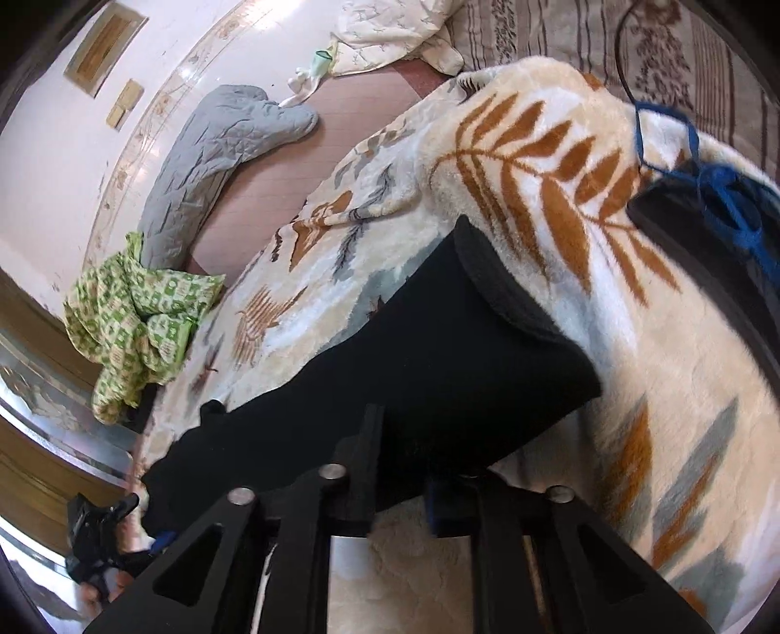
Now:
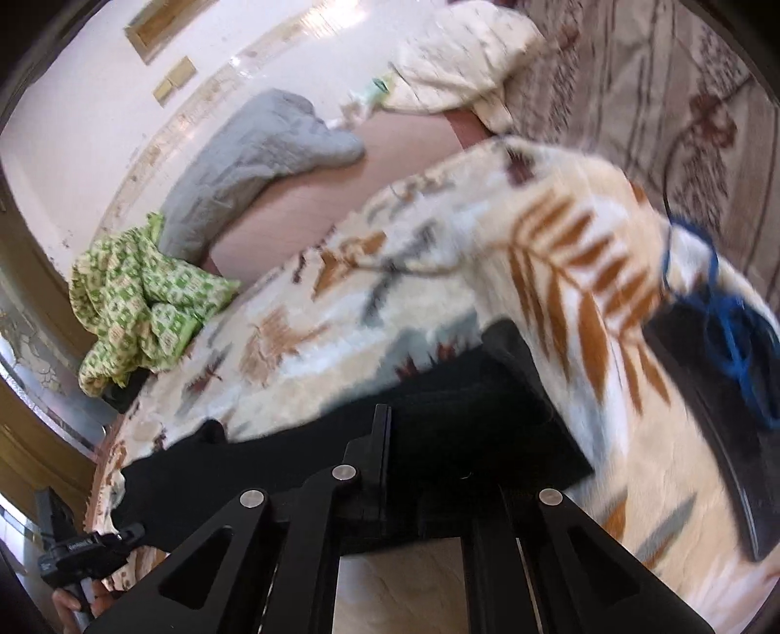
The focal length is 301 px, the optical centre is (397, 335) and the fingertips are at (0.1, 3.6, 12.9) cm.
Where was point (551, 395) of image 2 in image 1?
[531, 295]
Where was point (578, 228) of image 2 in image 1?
[528, 120]
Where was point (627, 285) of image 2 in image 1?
[597, 167]
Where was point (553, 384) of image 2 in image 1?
[530, 285]
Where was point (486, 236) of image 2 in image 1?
[431, 153]
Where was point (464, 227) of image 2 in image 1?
[412, 152]
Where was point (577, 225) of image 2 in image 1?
[526, 117]
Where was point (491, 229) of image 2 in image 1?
[435, 144]
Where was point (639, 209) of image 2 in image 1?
[595, 94]
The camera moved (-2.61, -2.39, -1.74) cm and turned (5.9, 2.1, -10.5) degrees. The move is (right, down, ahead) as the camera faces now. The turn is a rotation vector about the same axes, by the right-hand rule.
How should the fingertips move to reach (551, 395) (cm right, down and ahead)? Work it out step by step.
Same point in image 1: (531, 295)
Lens distortion: too large to triangulate
Depth by eye ≈ 14.4 cm
Right of the camera ≈ 8.3 cm
Down from the camera ≈ 3.2 cm
Offset = (right, down, depth) - fingertips = (8.3, 3.2, 14.4) - (0.1, 3.6, 12.9) = (8.2, -0.4, 1.5) cm
Would closing now pinch that exact spot? no
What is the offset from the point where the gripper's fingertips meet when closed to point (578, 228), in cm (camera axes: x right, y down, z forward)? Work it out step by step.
Same point in image 1: (528, 120)
Lens distortion: too large to triangulate
Depth by eye ≈ 15.1 cm
Right of the camera ≈ 11.1 cm
Down from the camera ≈ -6.6 cm
Offset = (right, down, depth) - fingertips = (11.1, -6.6, 15.1) - (0.1, 3.6, 12.9) = (11.0, -10.2, 2.2) cm
Would closing now pinch that exact spot? no
